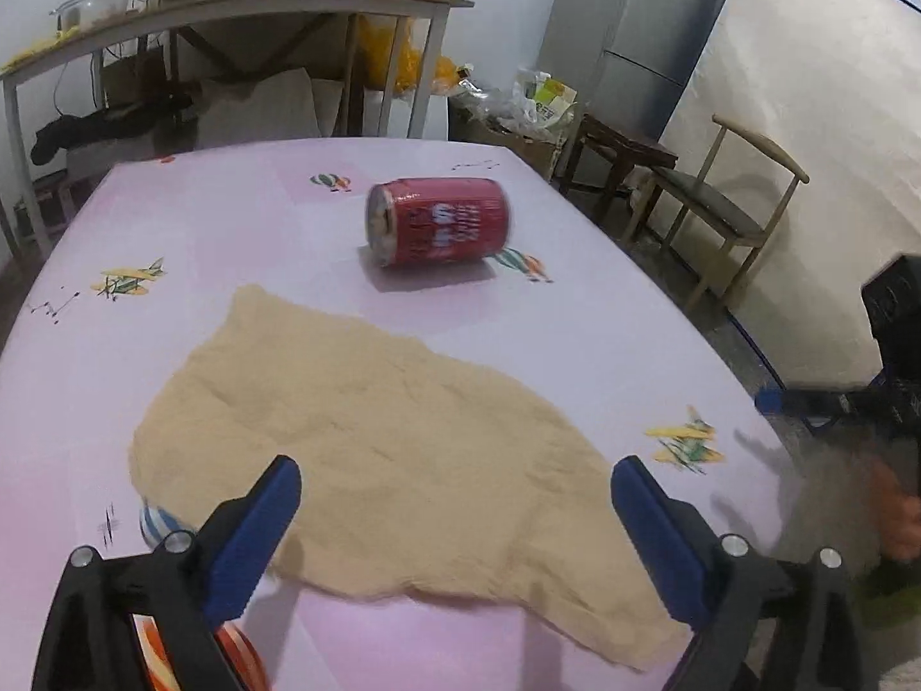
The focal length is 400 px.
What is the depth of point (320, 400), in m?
0.20
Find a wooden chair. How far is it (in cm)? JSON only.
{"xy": [727, 212], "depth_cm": 98.6}
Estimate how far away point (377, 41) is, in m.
1.32
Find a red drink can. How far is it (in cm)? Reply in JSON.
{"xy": [437, 221], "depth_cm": 25.6}
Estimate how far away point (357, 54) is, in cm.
134.8
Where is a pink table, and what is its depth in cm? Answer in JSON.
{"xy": [591, 308], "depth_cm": 31.0}
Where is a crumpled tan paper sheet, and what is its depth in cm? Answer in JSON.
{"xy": [400, 456], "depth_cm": 18.5}
